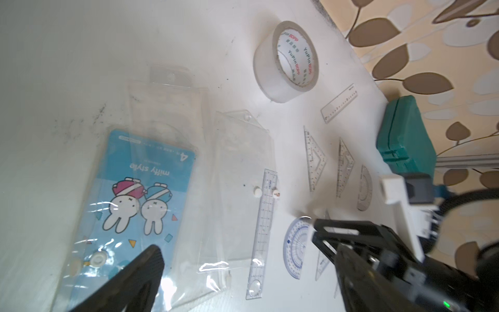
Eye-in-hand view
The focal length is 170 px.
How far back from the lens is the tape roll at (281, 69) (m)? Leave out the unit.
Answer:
0.231
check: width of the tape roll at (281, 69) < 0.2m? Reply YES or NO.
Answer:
YES.
